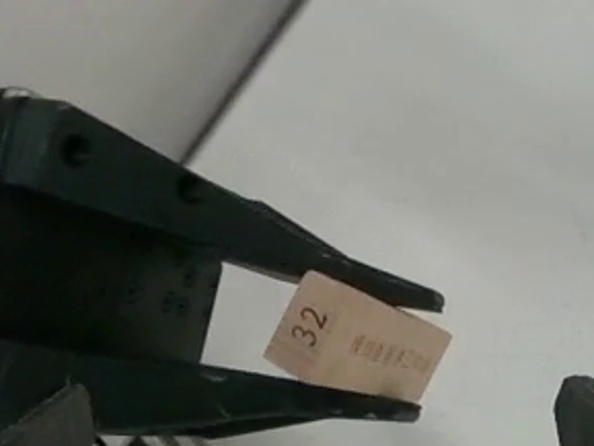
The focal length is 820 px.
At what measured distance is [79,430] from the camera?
0.142m

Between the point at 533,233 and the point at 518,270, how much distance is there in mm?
25

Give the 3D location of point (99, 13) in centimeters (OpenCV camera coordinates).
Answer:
(-15.7, -16.7, 67.9)

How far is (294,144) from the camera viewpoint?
645 mm

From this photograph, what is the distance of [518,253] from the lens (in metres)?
0.497

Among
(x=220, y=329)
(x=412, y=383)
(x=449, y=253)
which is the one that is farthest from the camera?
(x=220, y=329)

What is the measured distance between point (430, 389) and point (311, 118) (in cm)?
24.7

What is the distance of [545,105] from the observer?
0.527 meters

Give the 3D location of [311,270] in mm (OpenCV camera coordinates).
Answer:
(4, 13, 222)

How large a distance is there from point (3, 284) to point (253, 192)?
1.494ft

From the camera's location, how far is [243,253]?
21.9 cm

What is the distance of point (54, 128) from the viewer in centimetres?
19.4

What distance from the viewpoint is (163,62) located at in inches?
29.02

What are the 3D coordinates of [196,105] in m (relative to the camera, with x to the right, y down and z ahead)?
(-0.093, -0.108, 0.781)

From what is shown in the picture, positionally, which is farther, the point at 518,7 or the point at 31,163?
the point at 518,7

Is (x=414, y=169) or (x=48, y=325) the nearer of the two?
(x=48, y=325)

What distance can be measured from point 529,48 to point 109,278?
16.01 inches

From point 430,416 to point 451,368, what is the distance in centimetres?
3.2

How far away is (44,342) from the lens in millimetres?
213

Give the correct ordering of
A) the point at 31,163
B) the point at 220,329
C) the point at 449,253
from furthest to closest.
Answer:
the point at 220,329 → the point at 449,253 → the point at 31,163

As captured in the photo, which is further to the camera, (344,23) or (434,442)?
(344,23)

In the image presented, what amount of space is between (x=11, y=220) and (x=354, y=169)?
0.417m

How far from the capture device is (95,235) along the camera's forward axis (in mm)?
224
